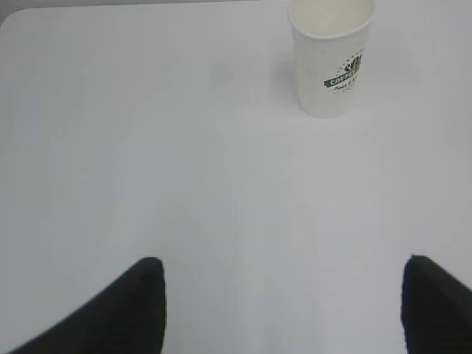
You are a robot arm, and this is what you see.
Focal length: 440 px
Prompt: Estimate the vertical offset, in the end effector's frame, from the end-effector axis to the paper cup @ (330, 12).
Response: 6.3 cm up

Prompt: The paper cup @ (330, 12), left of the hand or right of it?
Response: right

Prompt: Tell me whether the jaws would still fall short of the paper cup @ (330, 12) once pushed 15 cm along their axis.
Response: yes

